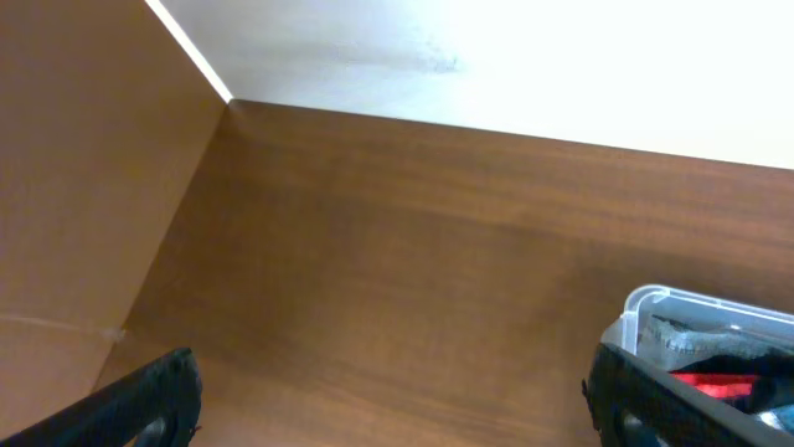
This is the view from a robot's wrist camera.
Looking down the gripper's axis, the fingertips are behind the container at x=707, y=312 by 23 centimetres.
To reach the container at x=707, y=312, the hand has to go right.
